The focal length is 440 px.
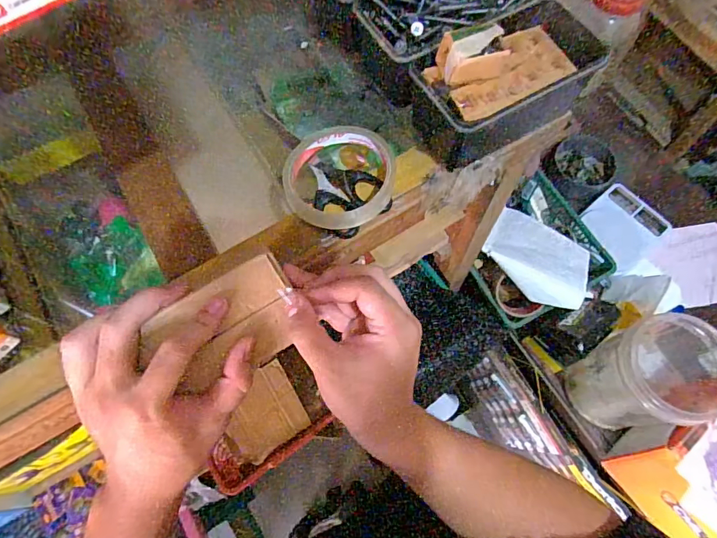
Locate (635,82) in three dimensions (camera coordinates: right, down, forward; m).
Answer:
(0.833, -0.557, 1.313)

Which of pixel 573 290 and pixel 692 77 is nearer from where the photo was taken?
pixel 573 290

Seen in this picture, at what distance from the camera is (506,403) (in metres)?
0.933

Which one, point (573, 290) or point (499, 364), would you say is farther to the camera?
point (499, 364)

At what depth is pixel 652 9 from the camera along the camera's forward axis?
3.831 feet

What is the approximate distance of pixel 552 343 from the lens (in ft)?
2.240

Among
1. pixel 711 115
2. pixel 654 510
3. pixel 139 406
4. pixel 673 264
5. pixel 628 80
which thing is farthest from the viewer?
pixel 628 80

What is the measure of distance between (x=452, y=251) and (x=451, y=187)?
0.312 metres

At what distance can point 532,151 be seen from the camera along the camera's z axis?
0.437 m

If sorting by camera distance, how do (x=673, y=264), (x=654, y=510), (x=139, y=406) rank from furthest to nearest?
(x=673, y=264) → (x=654, y=510) → (x=139, y=406)

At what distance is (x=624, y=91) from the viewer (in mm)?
1345

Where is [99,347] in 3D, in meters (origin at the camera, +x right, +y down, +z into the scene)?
(-0.142, 0.043, 0.241)

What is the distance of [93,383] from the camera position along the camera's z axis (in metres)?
0.241

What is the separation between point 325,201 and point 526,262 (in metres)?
0.446

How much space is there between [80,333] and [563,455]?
2.803ft

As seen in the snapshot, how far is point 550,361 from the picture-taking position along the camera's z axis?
0.712 m

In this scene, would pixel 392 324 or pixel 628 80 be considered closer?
pixel 392 324

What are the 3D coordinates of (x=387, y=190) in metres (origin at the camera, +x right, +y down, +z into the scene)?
(0.024, -0.062, 0.348)

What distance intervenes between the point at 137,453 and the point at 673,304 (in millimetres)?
883

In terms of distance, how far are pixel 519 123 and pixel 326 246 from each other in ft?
0.610

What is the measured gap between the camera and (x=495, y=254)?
68.1 centimetres

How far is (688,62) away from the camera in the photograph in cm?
117.4

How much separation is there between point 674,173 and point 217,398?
153.0cm
